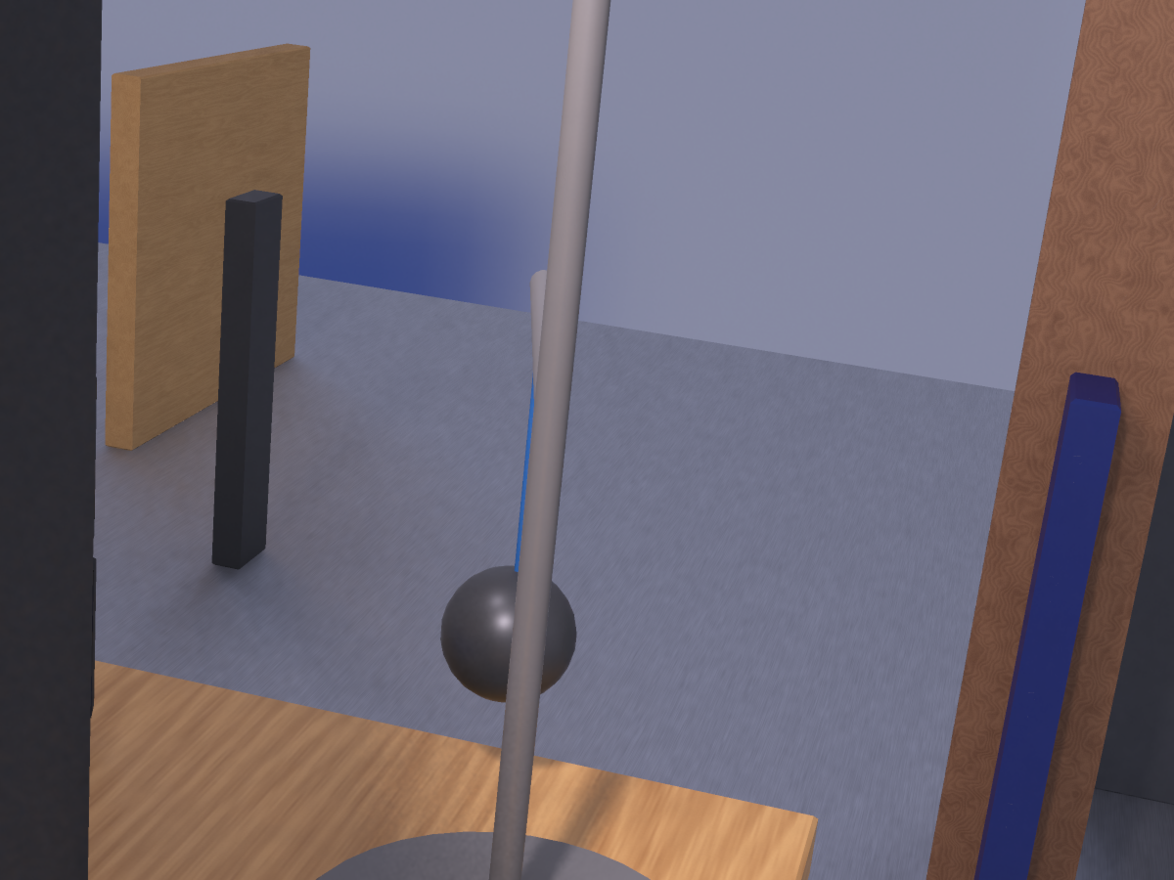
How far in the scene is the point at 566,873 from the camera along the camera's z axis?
2.190ft

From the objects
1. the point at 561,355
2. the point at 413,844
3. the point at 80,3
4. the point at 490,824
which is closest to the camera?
the point at 80,3

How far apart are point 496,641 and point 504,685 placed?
19 mm

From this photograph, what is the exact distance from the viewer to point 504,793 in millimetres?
598

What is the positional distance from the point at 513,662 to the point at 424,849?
4.97 inches

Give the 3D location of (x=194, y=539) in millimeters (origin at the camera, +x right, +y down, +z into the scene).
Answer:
(-732, 185, 3338)

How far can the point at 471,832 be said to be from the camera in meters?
0.69

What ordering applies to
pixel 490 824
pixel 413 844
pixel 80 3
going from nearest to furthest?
pixel 80 3 < pixel 413 844 < pixel 490 824

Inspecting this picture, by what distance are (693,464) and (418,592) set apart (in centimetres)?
102.1

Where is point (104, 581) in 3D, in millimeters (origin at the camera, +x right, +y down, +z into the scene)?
(-839, 246, 3116)

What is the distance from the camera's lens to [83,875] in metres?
0.56

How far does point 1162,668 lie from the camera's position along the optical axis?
105.04 inches

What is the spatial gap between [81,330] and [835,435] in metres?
3.96

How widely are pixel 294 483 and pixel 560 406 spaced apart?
3.18 m

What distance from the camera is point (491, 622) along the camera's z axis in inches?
26.81

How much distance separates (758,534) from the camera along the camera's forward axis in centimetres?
366.4

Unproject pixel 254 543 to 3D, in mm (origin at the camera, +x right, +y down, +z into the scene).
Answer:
(-605, 188, 3264)

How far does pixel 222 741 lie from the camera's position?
0.77 meters

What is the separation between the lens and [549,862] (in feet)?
2.21

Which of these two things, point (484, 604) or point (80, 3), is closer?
point (80, 3)

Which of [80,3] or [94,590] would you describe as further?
[94,590]

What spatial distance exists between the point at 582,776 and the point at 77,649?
307 mm
